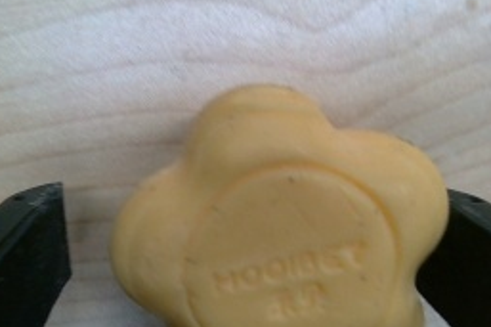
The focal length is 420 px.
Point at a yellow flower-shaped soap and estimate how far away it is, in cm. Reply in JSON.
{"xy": [277, 234], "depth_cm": 6.6}
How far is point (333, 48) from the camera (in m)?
0.099
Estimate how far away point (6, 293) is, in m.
0.068
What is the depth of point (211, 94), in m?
0.101
